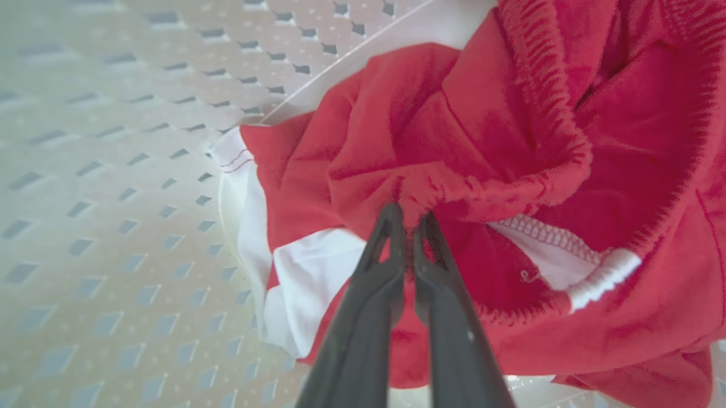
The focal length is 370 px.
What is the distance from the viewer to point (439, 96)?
13.5cm

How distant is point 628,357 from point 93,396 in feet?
0.622

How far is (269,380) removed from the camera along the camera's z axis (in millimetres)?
191

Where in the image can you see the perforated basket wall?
(68, 141)

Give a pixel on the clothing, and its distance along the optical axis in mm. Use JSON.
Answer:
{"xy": [679, 141], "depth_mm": 111}

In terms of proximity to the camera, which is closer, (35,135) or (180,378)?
(35,135)

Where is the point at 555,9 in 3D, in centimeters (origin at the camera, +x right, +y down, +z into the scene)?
(6.5, -6.7, 11.8)

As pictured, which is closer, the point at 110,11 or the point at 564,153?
the point at 110,11

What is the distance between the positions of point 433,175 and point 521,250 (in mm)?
44

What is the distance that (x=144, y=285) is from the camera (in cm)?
15.5

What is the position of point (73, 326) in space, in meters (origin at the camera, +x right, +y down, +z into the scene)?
(-0.094, 0.040, 0.127)

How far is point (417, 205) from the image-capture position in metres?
0.108

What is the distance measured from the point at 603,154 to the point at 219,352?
0.600 feet

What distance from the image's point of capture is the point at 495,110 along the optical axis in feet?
0.410

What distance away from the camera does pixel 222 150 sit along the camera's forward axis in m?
0.165

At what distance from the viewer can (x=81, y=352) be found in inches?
5.05

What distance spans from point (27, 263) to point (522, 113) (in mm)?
161

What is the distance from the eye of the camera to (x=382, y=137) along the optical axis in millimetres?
132

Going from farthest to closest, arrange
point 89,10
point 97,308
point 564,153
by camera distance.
point 97,308 → point 564,153 → point 89,10
